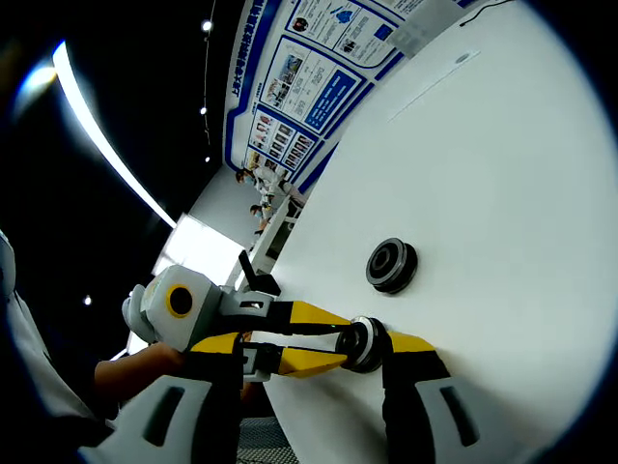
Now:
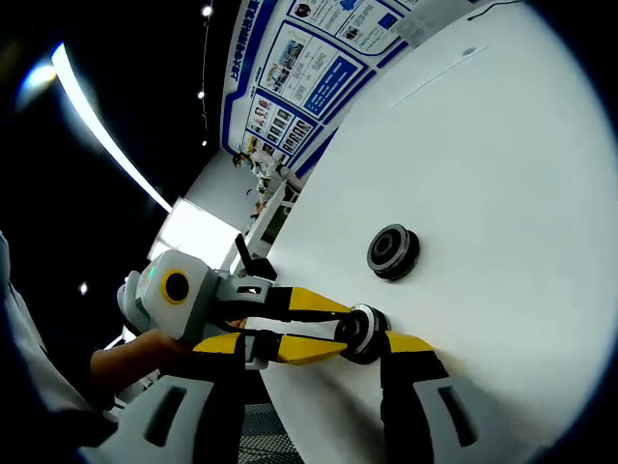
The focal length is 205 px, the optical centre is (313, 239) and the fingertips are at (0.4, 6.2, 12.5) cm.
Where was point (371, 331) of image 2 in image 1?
[371, 342]
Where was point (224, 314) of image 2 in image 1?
[227, 328]
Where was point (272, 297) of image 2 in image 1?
[274, 311]
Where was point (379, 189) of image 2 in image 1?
[377, 204]
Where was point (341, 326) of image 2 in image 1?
[341, 338]
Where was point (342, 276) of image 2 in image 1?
[342, 291]
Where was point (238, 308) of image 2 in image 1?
[241, 322]
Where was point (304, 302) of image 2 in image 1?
[305, 315]
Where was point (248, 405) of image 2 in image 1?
[252, 418]
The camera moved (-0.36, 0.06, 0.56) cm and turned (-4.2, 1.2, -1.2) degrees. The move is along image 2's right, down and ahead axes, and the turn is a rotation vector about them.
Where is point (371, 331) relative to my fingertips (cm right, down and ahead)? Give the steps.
Match in image 1: (371, 342)
Lens distortion: too large to triangulate
Depth by eye ≈ 11.7 cm
Right of the camera ≈ 3.7 cm
Down from the camera ≈ 5.8 cm
From the fingertips = (right, down, depth) − fingertips = (3.7, 5.8, 11.7) − (0.4, 6.2, 12.5) = (3.3, -0.4, -0.8) cm
Would closing now pinch that exact spot? maybe
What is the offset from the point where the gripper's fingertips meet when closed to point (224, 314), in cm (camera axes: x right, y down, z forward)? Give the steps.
Match in image 1: (227, 328)
Lens distortion: too large to triangulate
Depth by eye ≈ 16.2 cm
Right of the camera ≈ -7.9 cm
Down from the camera ≈ 6.7 cm
From the fingertips = (right, down, depth) − fingertips = (-7.9, 6.7, 16.2) − (0.4, 6.2, 12.5) = (-8.3, 0.5, 3.7) cm
Would closing now pinch that exact spot? no
